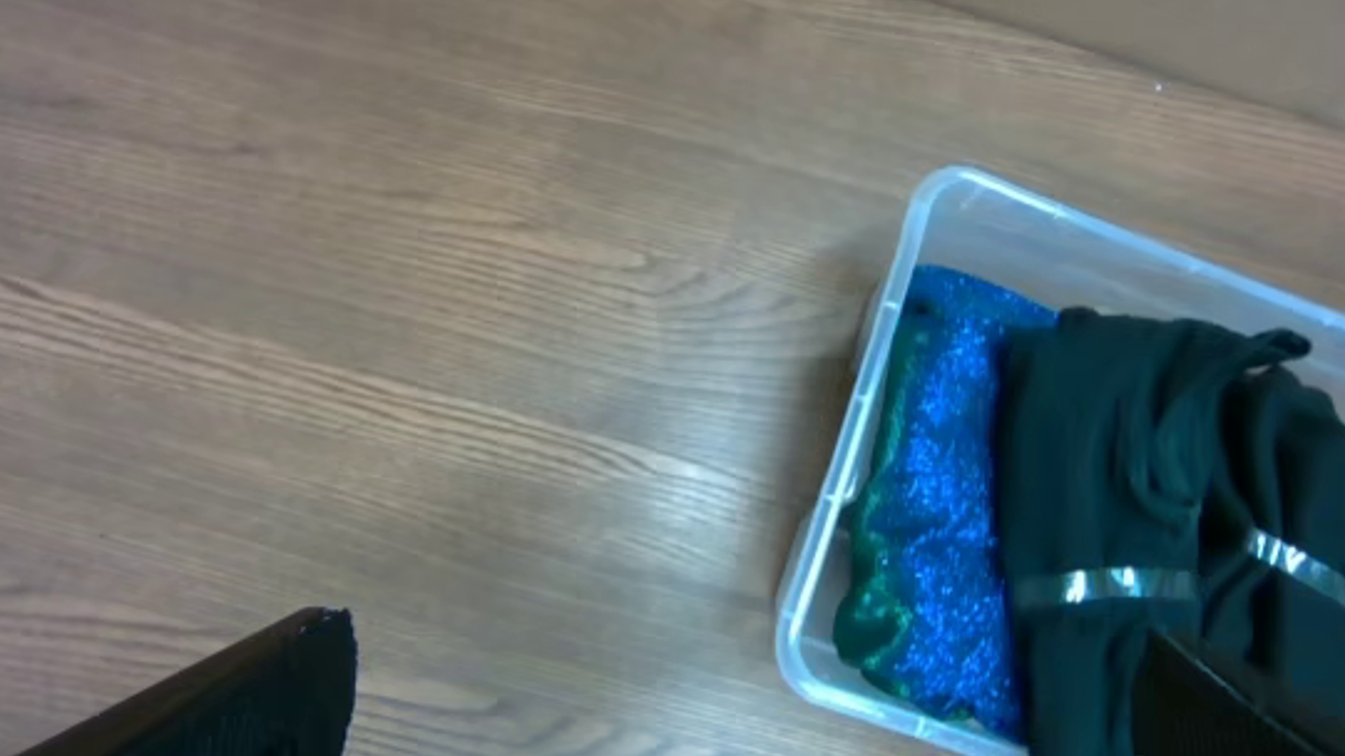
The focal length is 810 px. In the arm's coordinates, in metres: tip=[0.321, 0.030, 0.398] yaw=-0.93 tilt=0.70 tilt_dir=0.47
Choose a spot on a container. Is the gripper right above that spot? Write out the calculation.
Container: pixel (988, 230)
Where the gripper would land: (637, 578)
Gap right in the image ~ 0.184 m
Gap up in the image ~ 0.193 m
Image right, in the arm's axes = (cos(yaw), sin(yaw)) = (cos(-0.93), sin(-0.93)) = (0.598, -0.802)
Image up, in the arm's axes = (-sin(yaw), cos(yaw)) = (0.802, 0.598)
Move = gap right * image right + gap up * image up = 0.184 * (0.598, -0.802) + 0.193 * (0.802, 0.598) = (0.265, -0.032) m
Target = tip + move = (0.321, 0.030) + (0.265, -0.032) = (0.586, -0.002) m
Length of the move = sqrt(0.265**2 + (-0.032)**2) = 0.267 m
Lined up (within 0.02 m)? 0.267 >= 0.02, so no
